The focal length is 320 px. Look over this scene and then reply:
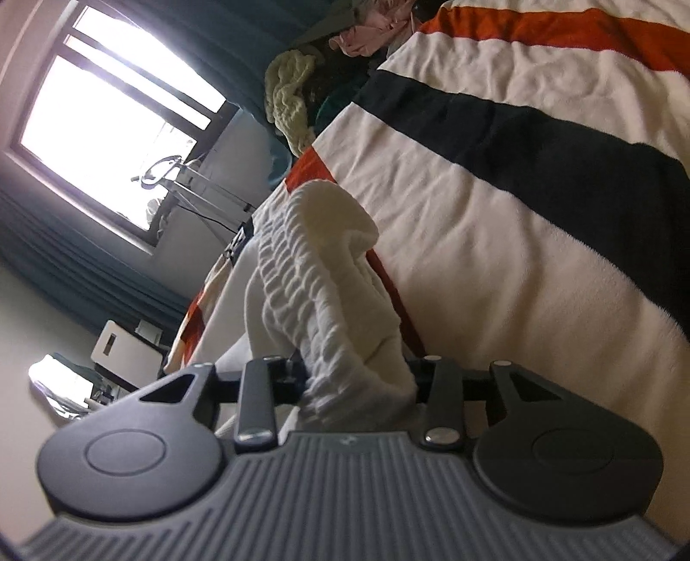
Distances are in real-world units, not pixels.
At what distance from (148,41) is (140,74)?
0.672 ft

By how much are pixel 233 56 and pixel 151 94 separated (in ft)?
1.931

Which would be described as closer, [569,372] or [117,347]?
[569,372]

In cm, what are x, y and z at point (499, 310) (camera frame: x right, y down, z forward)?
(8.4, 2.4, 16.9)

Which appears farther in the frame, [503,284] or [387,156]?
[387,156]

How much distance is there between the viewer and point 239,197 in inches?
64.40

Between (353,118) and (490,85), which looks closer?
(490,85)

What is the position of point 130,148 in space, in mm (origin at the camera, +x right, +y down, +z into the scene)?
(-1346, -736, 1511)

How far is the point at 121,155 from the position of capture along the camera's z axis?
1511mm

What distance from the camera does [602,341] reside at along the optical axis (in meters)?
0.112

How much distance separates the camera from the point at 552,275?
0.500 feet

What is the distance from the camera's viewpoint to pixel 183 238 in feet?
5.716

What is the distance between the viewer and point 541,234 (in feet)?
0.561

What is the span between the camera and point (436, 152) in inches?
12.40

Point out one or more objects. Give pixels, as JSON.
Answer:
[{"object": "white garment", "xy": [336, 311]}]

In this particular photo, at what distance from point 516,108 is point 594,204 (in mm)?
150

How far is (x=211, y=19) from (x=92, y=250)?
1.502m

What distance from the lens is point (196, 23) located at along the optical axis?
1.098 metres
